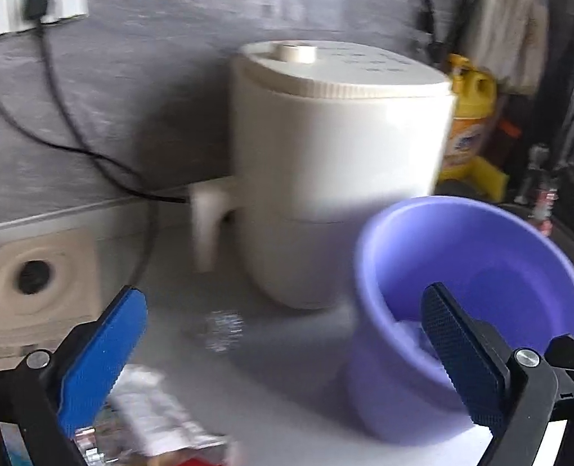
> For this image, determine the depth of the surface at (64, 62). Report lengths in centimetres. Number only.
29.9
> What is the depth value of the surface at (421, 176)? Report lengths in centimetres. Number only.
31.6
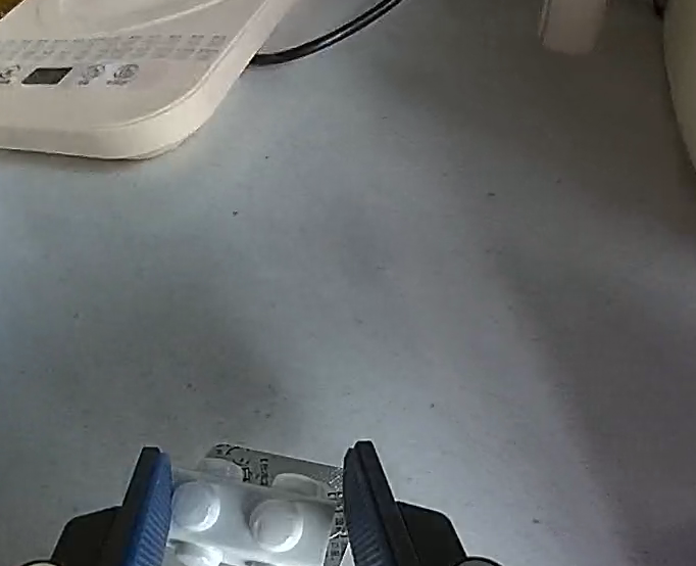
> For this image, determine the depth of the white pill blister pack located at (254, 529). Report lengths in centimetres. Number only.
11.3
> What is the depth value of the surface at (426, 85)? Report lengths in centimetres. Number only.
26.6
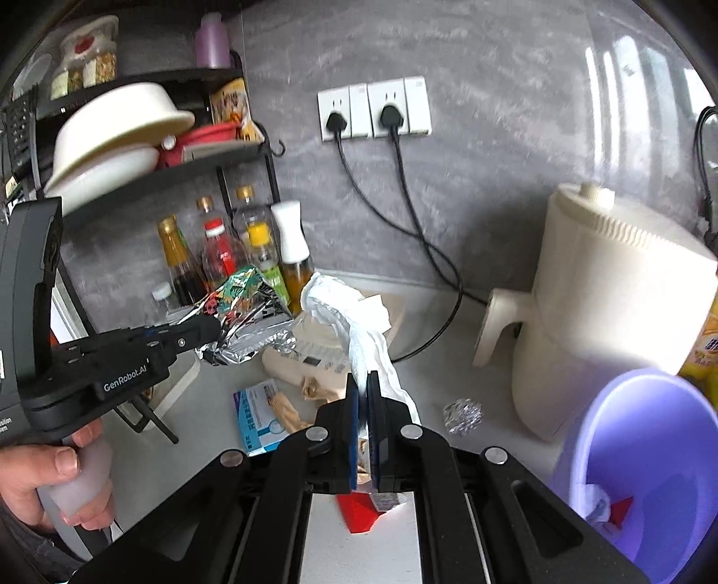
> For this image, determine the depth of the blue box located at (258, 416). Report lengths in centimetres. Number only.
31.0
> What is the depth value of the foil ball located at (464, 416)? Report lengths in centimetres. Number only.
26.5
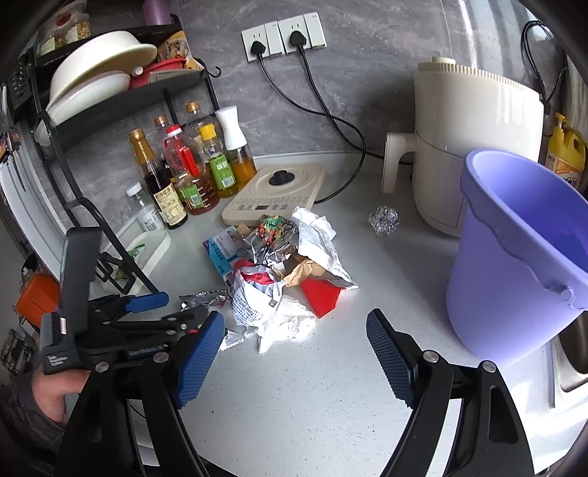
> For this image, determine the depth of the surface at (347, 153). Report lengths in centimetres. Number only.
46.8
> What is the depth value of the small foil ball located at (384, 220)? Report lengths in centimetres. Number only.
30.2
